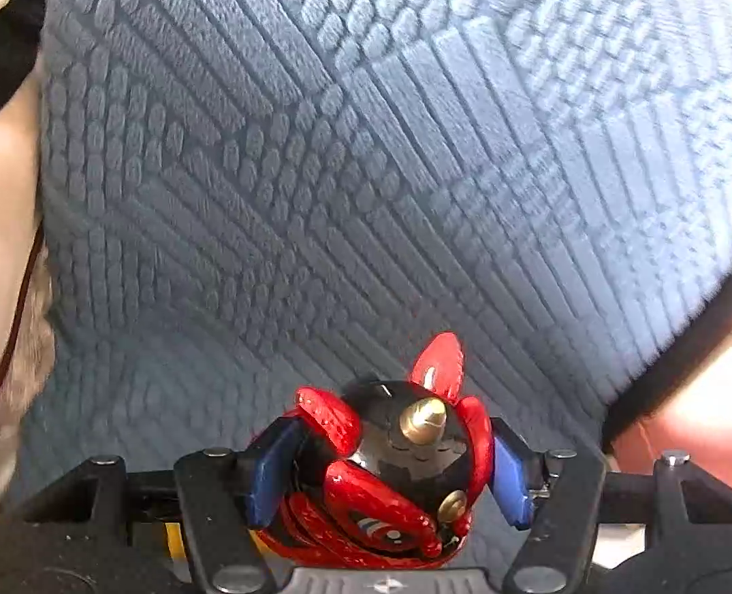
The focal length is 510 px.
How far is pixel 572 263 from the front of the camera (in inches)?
9.82

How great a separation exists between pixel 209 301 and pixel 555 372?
0.686ft

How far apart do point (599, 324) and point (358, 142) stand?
6.94 inches

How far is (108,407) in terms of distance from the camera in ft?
0.732

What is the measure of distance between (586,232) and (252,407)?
0.622 feet

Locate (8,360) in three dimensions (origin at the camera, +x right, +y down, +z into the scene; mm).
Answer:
(-143, 24, 168)

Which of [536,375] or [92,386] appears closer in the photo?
[92,386]

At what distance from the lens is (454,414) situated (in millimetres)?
130

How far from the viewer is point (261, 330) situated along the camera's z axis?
0.266 meters

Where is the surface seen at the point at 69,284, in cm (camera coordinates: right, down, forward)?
(-14.1, -0.7, 21.5)

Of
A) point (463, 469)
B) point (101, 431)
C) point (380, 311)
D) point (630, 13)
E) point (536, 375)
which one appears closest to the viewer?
point (463, 469)

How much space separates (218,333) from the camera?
0.855ft

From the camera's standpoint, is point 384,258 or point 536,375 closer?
point 384,258

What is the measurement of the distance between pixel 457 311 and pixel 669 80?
0.521ft

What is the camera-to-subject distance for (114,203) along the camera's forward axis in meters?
0.197

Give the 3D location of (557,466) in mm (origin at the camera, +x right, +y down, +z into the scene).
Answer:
(42, 37, 103)

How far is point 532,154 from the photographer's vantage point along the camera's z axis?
207mm

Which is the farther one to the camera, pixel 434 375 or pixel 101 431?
pixel 101 431

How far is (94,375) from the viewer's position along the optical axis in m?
0.228

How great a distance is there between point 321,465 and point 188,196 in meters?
0.133

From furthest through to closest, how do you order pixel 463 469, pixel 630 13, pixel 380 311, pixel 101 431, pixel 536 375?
pixel 536 375 → pixel 380 311 → pixel 101 431 → pixel 630 13 → pixel 463 469

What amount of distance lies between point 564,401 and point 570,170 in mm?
171

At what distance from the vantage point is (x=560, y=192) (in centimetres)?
21.9
